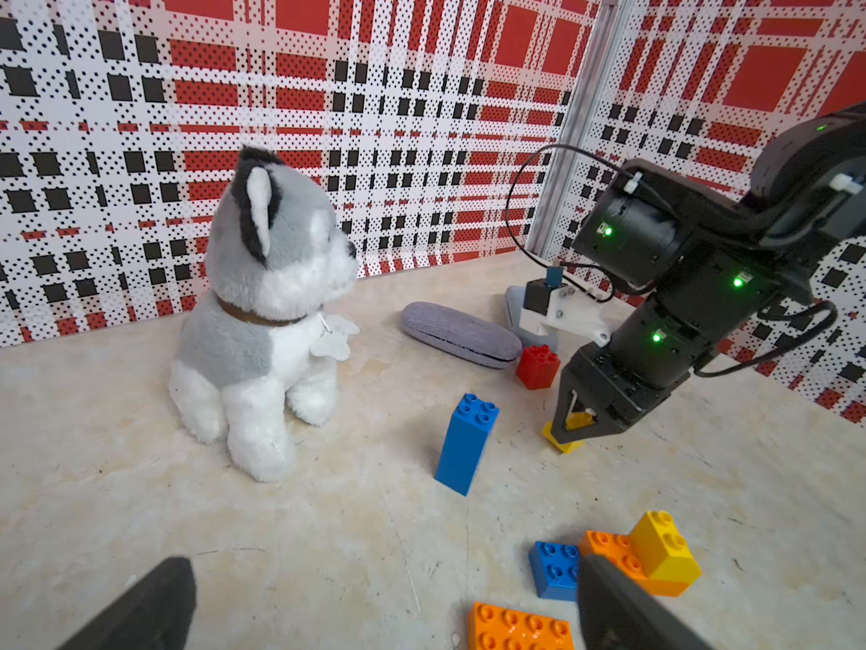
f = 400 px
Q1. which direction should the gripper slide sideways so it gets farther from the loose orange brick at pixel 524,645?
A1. left

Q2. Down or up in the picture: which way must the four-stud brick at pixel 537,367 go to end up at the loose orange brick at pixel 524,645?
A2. down

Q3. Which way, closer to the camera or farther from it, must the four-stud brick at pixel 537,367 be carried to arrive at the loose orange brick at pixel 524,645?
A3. closer

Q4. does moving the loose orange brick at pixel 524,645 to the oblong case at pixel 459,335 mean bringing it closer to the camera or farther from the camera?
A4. farther

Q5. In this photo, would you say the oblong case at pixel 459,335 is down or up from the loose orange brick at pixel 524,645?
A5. up

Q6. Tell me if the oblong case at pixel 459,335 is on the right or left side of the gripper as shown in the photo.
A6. right

